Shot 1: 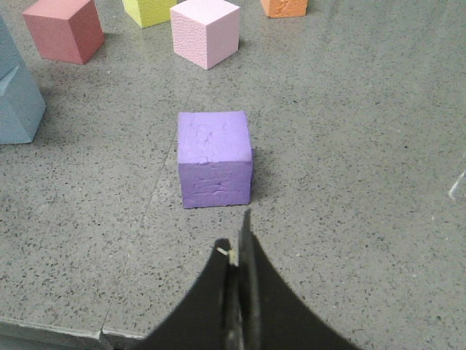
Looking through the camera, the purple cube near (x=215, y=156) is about 27.6 centimeters away.
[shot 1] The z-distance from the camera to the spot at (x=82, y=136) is 37.4 centimeters.
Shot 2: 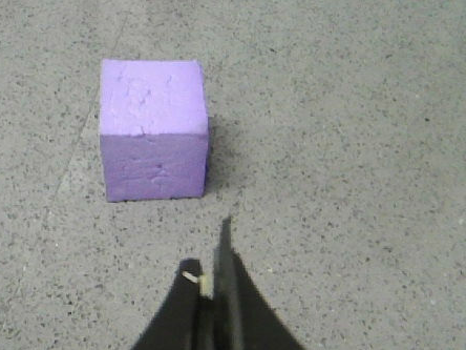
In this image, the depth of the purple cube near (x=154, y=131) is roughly 26.9 centimeters.
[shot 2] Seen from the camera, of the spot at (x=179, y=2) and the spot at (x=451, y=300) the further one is the spot at (x=179, y=2).
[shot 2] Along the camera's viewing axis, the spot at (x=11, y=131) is 33.4 centimeters out.
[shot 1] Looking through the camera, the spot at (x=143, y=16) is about 51.2 centimeters away.
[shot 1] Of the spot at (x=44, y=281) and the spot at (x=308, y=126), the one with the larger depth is the spot at (x=308, y=126).
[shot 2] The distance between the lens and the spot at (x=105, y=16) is 42.2 centimeters.
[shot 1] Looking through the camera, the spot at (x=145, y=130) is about 38.1 centimeters away.
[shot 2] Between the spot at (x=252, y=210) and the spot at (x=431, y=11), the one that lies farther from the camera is the spot at (x=431, y=11).
